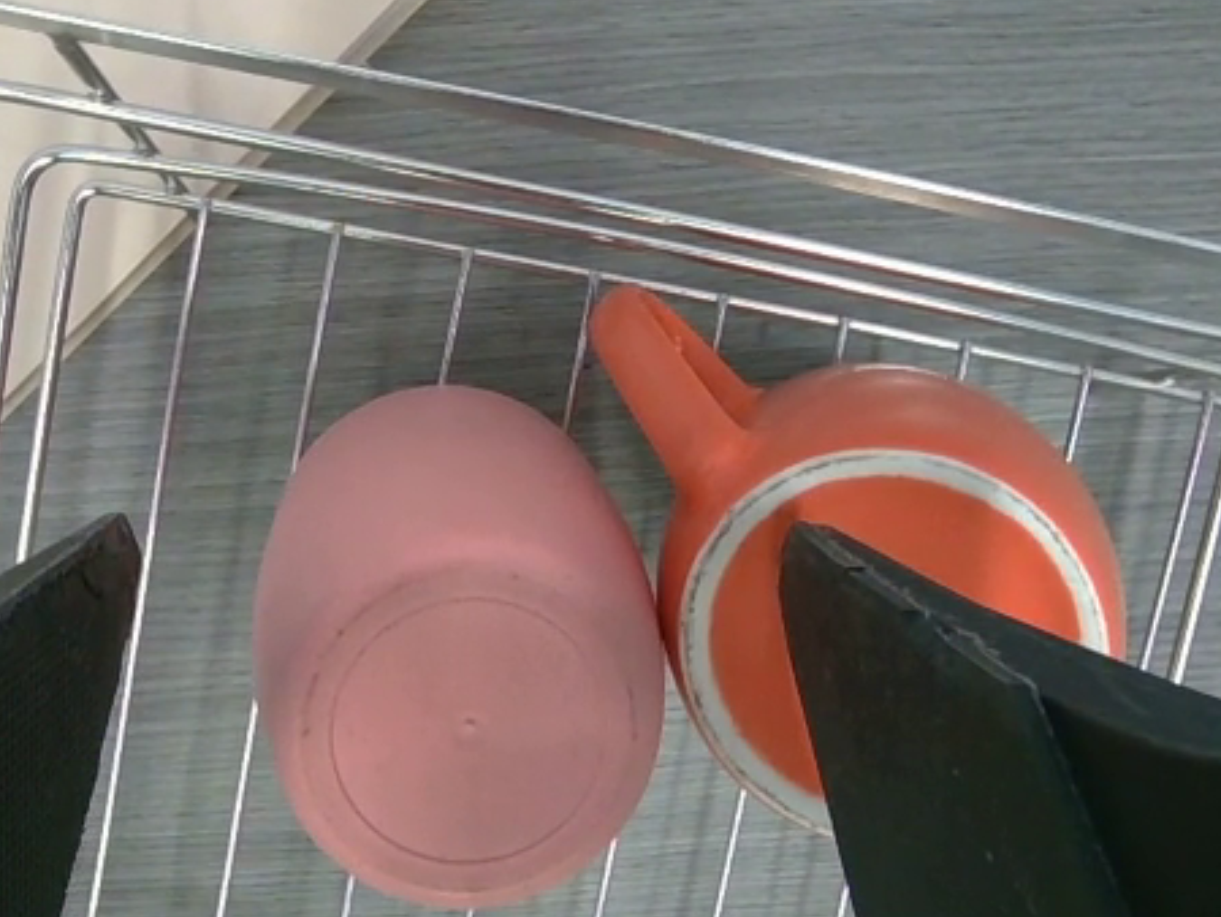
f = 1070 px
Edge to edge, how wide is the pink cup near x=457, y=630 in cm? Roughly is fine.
It's about 6 centimeters across.

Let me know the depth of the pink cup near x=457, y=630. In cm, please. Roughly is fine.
The camera is 14 centimeters from the pink cup near x=457, y=630.

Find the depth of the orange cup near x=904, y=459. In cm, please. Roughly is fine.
Roughly 14 centimeters.

